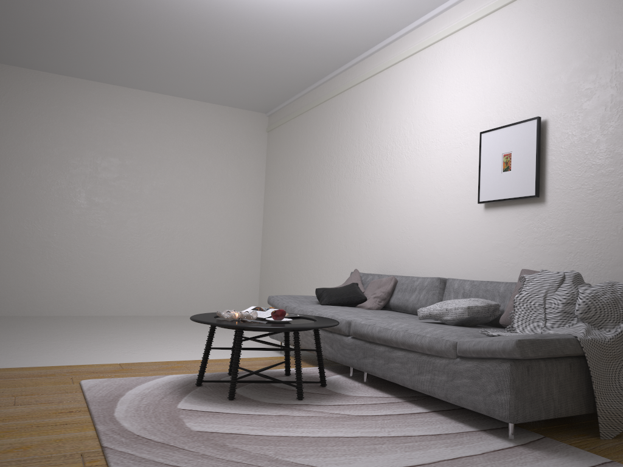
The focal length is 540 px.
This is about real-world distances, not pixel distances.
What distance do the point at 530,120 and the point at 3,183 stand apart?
637 centimetres

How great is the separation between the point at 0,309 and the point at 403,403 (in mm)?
5891

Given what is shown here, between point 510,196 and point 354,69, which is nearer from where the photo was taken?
point 510,196

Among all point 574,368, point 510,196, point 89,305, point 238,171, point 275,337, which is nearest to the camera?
point 574,368

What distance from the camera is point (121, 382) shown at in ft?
11.1

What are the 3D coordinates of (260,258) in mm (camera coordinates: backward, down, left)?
(-8517, 380, 1143)

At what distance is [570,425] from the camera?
2874 mm

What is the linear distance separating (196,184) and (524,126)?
5.38m

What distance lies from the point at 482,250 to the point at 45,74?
618 centimetres

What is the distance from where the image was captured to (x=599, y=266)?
11.1ft

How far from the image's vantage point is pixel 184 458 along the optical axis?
6.94ft

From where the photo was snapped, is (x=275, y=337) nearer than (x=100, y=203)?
Yes

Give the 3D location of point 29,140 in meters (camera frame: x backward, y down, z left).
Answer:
(-7.03, -1.23, 3.96)

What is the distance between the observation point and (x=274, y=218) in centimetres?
815

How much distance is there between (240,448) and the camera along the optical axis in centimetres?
226

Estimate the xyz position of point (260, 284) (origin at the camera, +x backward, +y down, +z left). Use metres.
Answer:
(-8.46, 0.79, 1.15)

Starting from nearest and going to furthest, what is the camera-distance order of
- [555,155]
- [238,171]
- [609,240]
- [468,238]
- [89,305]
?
1. [609,240]
2. [555,155]
3. [468,238]
4. [89,305]
5. [238,171]

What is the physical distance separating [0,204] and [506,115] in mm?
6203

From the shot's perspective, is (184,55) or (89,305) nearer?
(184,55)

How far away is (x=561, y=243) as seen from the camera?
364cm

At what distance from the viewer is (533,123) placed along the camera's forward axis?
3.84 metres

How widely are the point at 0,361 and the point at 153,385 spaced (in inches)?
58.5

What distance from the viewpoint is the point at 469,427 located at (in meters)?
2.72
